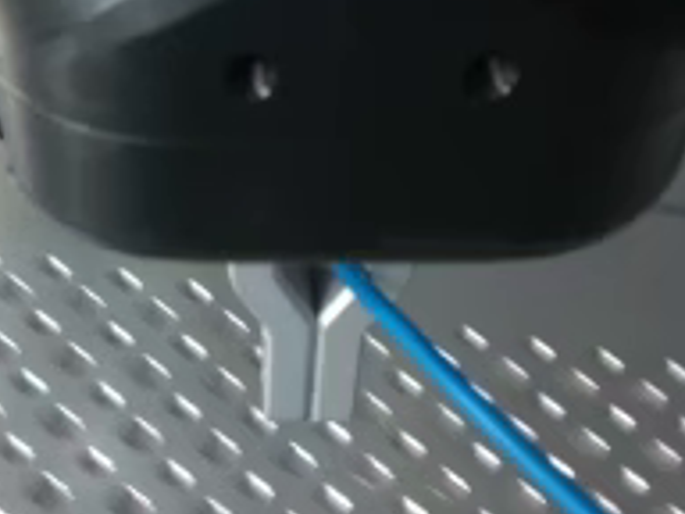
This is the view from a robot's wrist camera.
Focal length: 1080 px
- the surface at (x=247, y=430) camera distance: 277 millimetres
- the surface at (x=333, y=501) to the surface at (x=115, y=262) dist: 93 millimetres
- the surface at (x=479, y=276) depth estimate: 332 millimetres
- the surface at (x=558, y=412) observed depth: 305 millimetres
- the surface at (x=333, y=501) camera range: 271 millimetres
